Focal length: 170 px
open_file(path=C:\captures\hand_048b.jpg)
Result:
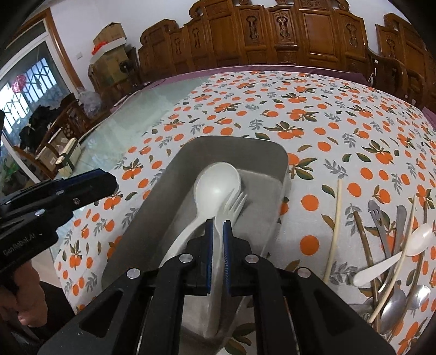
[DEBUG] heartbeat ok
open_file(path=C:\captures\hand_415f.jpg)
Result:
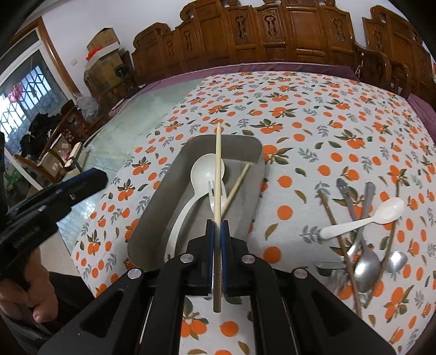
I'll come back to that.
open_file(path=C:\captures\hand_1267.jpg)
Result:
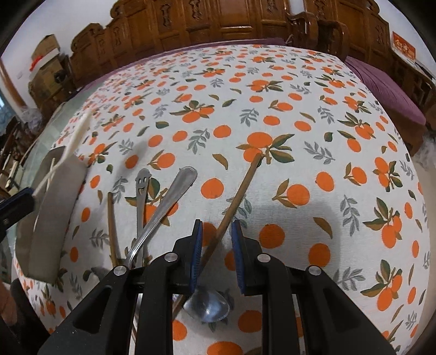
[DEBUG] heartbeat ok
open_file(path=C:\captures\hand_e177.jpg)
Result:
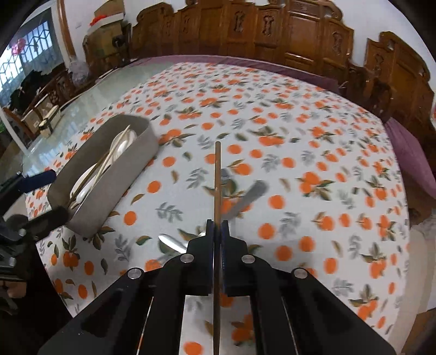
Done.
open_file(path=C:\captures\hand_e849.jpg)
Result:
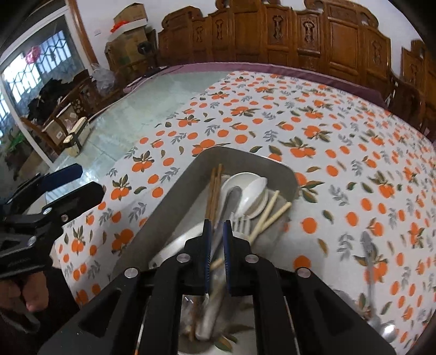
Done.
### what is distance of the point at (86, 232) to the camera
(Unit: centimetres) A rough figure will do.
23 cm

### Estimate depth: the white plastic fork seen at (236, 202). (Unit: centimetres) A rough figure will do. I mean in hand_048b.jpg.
17 cm

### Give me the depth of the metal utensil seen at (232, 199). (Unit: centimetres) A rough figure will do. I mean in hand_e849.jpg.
20 cm

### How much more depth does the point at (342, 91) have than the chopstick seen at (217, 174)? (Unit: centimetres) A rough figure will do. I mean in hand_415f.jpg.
18 cm

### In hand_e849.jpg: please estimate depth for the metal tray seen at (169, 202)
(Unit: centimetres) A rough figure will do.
18 cm

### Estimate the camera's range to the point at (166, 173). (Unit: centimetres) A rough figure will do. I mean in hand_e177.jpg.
25 cm

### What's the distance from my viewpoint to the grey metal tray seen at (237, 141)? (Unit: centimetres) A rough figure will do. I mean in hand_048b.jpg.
18 cm

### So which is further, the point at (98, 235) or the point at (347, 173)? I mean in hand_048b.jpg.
The point at (98, 235)

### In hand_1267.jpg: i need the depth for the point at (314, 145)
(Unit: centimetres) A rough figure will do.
16 cm

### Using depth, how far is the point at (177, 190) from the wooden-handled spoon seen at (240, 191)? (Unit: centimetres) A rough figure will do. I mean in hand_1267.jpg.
6 cm

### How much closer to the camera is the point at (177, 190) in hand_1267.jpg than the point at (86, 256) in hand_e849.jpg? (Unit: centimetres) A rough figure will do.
4 cm

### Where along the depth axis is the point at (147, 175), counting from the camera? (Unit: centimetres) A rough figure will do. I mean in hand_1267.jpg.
18 cm

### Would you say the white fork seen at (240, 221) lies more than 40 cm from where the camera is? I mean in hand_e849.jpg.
Nope

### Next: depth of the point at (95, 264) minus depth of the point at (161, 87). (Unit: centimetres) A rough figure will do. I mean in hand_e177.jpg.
-28 cm

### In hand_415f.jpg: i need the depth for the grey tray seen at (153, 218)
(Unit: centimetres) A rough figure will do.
21 cm

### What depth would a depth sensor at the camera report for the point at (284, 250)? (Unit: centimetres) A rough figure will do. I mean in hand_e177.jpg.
17 cm

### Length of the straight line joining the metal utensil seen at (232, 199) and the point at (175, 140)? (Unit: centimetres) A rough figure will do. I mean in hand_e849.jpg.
20 cm

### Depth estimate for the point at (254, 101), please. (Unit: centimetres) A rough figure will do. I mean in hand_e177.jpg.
35 cm

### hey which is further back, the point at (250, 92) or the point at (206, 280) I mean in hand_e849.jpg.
The point at (250, 92)

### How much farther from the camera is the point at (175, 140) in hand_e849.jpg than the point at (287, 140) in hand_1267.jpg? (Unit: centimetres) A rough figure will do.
16 cm

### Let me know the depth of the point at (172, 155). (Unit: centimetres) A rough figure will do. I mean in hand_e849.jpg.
30 cm

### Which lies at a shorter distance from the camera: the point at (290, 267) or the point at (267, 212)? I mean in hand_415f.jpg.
The point at (290, 267)

